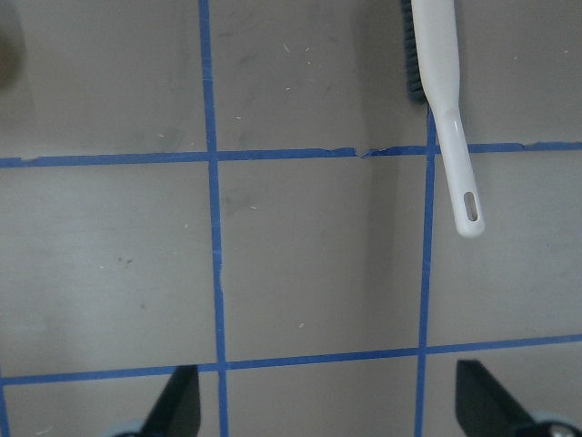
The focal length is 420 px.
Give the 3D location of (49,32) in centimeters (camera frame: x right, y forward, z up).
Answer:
(-23.3, 40.4, 18.0)

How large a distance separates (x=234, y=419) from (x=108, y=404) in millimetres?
144

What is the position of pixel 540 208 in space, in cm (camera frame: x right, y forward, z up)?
(28.8, 48.8, 1.4)

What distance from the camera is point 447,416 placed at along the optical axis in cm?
52.8

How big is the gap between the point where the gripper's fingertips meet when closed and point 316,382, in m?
0.367

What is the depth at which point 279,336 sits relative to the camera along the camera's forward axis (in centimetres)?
48.5

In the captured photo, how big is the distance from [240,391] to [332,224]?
0.731ft

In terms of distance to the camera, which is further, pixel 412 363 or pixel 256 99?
pixel 412 363

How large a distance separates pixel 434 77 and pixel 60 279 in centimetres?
43.0

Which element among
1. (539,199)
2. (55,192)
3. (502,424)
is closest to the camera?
(502,424)

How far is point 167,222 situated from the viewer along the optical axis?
0.448 meters

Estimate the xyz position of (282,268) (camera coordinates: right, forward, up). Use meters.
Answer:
(-0.011, 0.470, -0.054)

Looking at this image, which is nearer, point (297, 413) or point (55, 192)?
point (55, 192)

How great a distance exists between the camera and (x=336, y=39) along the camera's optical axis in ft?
1.414

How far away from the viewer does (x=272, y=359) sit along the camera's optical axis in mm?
490

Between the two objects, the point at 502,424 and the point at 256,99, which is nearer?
the point at 502,424

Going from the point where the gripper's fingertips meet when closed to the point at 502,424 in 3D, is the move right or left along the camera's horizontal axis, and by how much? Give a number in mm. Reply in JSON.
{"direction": "right", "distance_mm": 44}

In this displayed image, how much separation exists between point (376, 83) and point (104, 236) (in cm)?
32.8

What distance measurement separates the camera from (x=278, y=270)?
47.0cm

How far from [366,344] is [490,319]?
0.155 m

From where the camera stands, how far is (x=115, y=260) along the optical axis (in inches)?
17.73

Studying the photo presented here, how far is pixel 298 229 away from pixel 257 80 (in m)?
0.162

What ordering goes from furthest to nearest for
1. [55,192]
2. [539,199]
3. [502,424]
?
[539,199] > [55,192] > [502,424]

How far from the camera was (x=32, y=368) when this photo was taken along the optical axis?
1.522 ft

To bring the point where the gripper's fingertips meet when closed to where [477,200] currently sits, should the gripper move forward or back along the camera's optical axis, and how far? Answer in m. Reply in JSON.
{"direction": "forward", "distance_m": 0.230}

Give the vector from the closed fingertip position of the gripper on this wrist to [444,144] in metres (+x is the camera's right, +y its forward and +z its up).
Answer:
(0.130, 0.235, 0.129)

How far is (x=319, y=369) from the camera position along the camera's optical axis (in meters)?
0.498
